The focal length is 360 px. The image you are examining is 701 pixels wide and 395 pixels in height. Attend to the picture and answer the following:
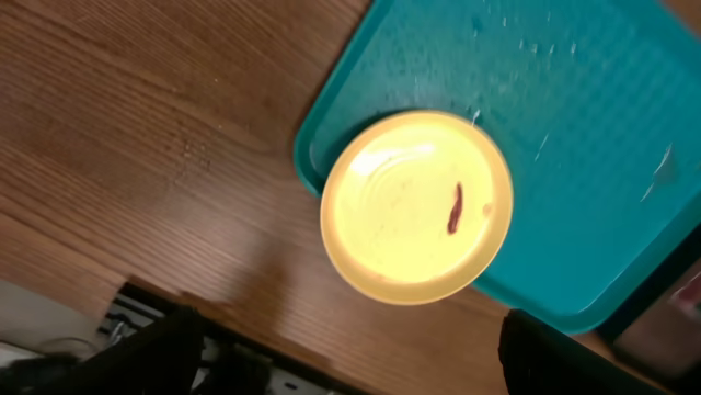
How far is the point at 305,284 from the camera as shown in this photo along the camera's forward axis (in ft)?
1.248

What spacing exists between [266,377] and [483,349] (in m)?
0.258

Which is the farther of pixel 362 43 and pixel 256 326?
pixel 256 326

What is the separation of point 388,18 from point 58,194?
0.340 m

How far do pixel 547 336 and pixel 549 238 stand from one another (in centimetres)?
35.8

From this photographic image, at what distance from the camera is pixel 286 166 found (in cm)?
33.7

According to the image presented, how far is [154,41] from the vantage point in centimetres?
29.4

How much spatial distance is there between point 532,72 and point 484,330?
28.9 centimetres

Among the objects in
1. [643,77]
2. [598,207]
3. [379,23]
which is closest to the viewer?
[379,23]

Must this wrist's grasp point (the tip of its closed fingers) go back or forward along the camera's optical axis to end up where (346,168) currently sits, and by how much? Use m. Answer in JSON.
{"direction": "forward", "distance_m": 0.234}

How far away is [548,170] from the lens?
14.23 inches

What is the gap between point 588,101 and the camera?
342mm

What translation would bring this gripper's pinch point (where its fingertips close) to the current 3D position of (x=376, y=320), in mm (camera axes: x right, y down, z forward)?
(27, 105, 308)

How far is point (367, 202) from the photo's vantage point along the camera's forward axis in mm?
349

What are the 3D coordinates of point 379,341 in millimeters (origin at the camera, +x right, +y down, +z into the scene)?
(31, 166, 413)

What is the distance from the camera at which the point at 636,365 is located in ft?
1.444

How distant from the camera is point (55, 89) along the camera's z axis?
0.981ft

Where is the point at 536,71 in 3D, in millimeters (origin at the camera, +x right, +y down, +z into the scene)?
(170, -118, 329)

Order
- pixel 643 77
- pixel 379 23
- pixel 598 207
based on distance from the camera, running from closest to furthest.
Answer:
pixel 379 23 → pixel 643 77 → pixel 598 207

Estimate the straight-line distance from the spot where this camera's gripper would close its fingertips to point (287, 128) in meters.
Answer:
0.258

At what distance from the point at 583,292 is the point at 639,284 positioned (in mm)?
67

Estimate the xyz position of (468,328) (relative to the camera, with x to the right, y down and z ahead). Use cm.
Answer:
(13.6, 15.3, 41.8)

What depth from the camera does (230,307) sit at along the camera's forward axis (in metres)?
0.382

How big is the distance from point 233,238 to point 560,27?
1.197 ft

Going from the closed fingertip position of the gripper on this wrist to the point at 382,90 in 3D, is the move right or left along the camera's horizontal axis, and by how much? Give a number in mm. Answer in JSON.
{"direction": "right", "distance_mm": 28}

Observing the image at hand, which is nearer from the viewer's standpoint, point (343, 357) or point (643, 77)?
point (643, 77)

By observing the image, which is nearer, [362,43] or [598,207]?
[362,43]
